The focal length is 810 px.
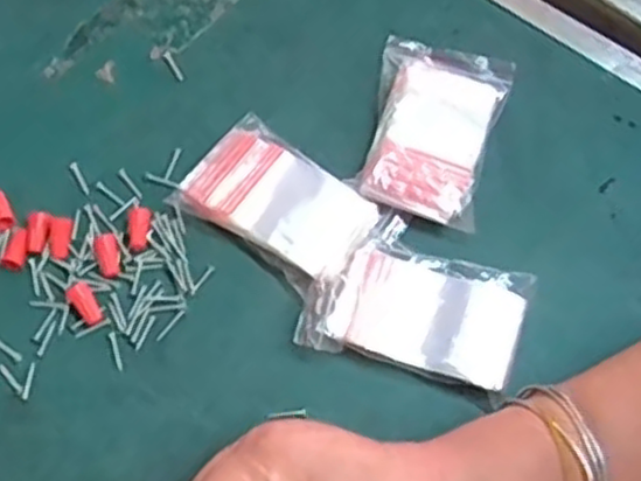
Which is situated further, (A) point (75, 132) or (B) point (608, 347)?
(A) point (75, 132)

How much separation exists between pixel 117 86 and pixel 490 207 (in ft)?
0.77

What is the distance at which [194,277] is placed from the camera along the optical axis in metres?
0.44

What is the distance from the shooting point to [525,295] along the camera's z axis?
428mm

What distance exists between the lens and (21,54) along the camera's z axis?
51.1 cm

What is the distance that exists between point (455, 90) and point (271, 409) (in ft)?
0.69

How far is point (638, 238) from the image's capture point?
45.0 centimetres

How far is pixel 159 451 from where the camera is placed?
1.349 feet

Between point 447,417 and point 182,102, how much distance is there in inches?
9.44

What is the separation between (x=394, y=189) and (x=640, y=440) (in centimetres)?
17.5

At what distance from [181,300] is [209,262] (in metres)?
0.03

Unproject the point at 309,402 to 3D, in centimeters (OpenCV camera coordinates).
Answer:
(-0.5, 8.3, 41.8)

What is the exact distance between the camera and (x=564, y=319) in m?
0.44

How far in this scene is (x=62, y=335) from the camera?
43.2 centimetres

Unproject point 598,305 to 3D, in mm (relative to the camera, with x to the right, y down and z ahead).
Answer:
(151, 35, 440)

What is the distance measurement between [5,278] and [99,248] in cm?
5.5

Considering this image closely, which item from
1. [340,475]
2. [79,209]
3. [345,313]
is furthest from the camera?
[79,209]

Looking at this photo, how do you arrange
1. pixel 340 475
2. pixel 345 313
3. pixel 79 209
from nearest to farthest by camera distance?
pixel 340 475, pixel 345 313, pixel 79 209

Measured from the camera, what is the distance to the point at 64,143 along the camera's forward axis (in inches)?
18.98

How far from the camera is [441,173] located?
1.452ft

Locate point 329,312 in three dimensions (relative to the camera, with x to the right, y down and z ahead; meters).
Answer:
(0.005, 0.037, 0.418)

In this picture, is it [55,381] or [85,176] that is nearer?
[55,381]
